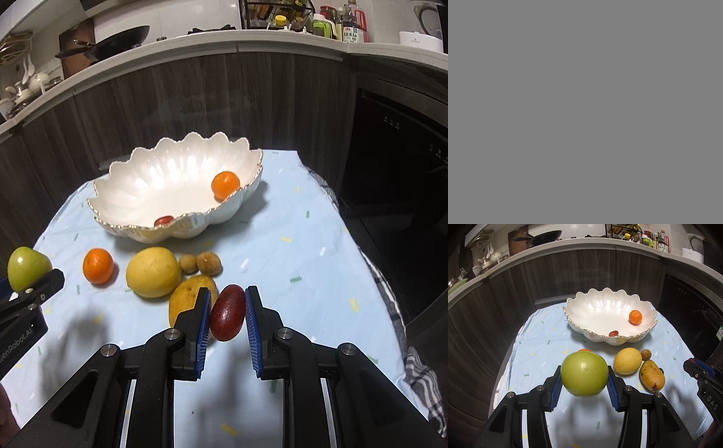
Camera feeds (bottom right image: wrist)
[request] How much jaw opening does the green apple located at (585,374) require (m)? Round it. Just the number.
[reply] 0.04
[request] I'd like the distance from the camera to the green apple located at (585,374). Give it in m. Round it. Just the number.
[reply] 0.08
